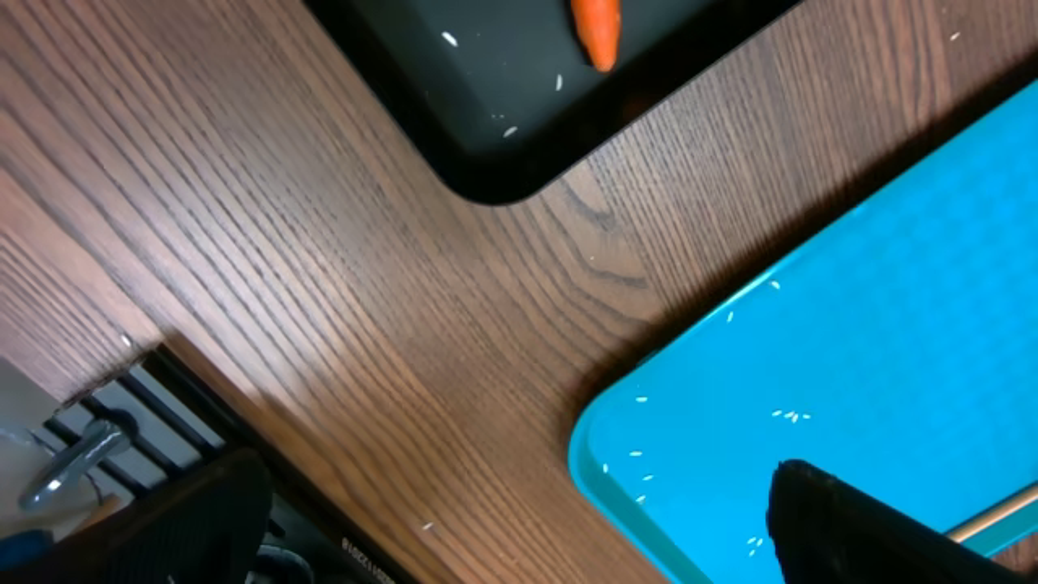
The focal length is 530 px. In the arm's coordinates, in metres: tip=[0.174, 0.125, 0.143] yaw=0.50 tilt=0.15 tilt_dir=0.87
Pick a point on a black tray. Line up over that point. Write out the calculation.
Black tray: at (471, 90)
Where the gripper would land: (470, 235)
Error right in the picture ~ 0.001 m
Error up in the picture ~ 0.061 m
Picture right, in the arm's axes = (cos(yaw), sin(yaw)) = (cos(0.50), sin(0.50)) = (0.878, 0.479)
Picture up, in the arm's axes = (-sin(yaw), cos(yaw)) = (-0.479, 0.878)
Move = error right * picture right + error up * picture up = 0.001 * (0.878, 0.479) + 0.061 * (-0.479, 0.878) = (-0.028, 0.054) m
Target = tip + move = (0.174, 0.125) + (-0.028, 0.054) = (0.146, 0.179) m
Distance to move = sqrt((-0.028)**2 + 0.054**2) = 0.061 m
Already lined up (within 0.02 m)? 0.061 >= 0.02, so no
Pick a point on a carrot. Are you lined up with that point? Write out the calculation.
Carrot: at (596, 26)
Where the gripper would land: (470, 235)
Error right in the picture ~ 0.046 m
Error up in the picture ~ 0.083 m
Picture right, in the arm's axes = (cos(yaw), sin(yaw)) = (cos(0.50), sin(0.50)) = (0.878, 0.479)
Picture up, in the arm's axes = (-sin(yaw), cos(yaw)) = (-0.479, 0.878)
Move = error right * picture right + error up * picture up = 0.046 * (0.878, 0.479) + 0.083 * (-0.479, 0.878) = (0.001, 0.095) m
Target = tip + move = (0.174, 0.125) + (0.001, 0.095) = (0.175, 0.220) m
Distance to move = sqrt(0.001**2 + 0.095**2) = 0.095 m
Lined up (within 0.02 m)? 0.095 >= 0.02, so no
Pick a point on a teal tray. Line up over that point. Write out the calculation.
Teal tray: at (855, 370)
Where the gripper would land: (470, 235)
Error right in the picture ~ 0.211 m
Error up in the picture ~ -0.083 m
Picture right, in the arm's axes = (cos(yaw), sin(yaw)) = (cos(0.50), sin(0.50)) = (0.878, 0.479)
Picture up, in the arm's axes = (-sin(yaw), cos(yaw)) = (-0.479, 0.878)
Move = error right * picture right + error up * picture up = 0.211 * (0.878, 0.479) + (-0.083) * (-0.479, 0.878) = (0.225, 0.028) m
Target = tip + move = (0.174, 0.125) + (0.225, 0.028) = (0.399, 0.153) m
Distance to move = sqrt(0.225**2 + 0.028**2) = 0.227 m
Already lined up (within 0.02 m)? 0.227 >= 0.02, so no
